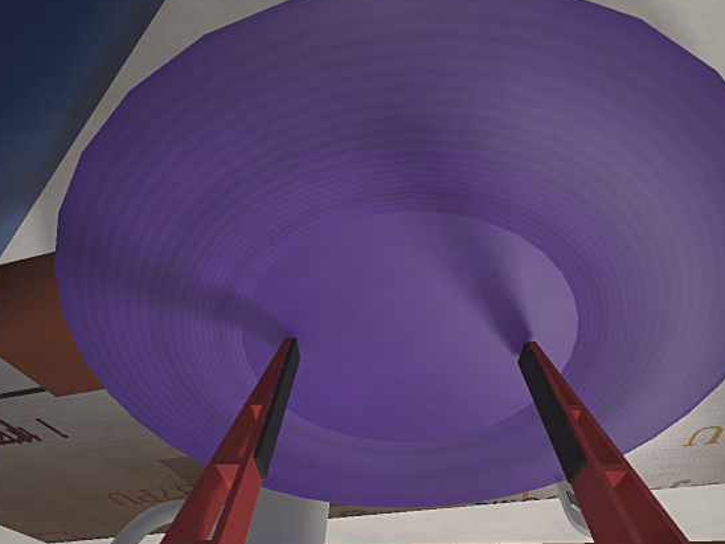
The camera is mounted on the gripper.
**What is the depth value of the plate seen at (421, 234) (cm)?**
Roughly 9.2 cm.

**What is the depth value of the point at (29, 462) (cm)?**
Roughly 19.6 cm.

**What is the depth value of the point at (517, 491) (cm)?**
Roughly 15.8 cm.

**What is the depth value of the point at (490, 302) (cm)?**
Roughly 10.4 cm.

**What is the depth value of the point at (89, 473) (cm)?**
Roughly 20.1 cm.

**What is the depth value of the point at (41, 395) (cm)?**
Roughly 15.5 cm.

